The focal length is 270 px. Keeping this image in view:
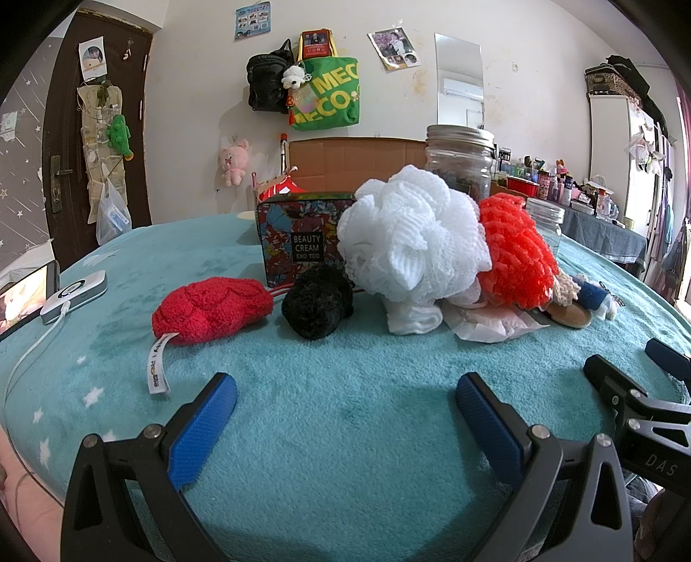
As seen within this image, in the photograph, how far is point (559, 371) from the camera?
111mm

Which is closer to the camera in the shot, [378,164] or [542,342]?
[542,342]

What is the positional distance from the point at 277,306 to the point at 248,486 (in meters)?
0.121

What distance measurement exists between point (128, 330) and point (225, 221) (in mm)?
349

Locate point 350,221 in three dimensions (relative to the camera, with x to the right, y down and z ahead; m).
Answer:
(0.002, -0.041, 0.133)

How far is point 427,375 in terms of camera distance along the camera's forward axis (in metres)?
0.119

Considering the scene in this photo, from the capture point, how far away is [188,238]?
355 mm

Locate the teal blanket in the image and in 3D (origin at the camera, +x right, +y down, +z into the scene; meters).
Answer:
[346,411], at (0.000, 0.046, 0.102)

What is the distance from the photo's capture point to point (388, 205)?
0.127 metres

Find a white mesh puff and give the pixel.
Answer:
(410, 242)

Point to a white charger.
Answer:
(76,294)

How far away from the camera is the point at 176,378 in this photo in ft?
0.368

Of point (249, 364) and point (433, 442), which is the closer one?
point (433, 442)

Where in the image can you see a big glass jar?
[460, 158]

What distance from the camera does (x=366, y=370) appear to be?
0.123 metres

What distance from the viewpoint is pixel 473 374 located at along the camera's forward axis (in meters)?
0.098

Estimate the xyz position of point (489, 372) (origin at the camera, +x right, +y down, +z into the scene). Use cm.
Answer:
(7.3, 3.7, 11.7)

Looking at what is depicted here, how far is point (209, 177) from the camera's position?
4.127ft

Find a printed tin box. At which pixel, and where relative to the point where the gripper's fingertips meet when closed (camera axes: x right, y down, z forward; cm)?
(302, 236), offset (-2.9, -7.9, 4.8)

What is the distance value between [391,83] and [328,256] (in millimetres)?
1423

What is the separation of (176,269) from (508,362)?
0.302 metres

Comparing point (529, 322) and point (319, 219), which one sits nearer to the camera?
point (529, 322)

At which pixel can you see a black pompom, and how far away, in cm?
(318, 305), 13.7 cm
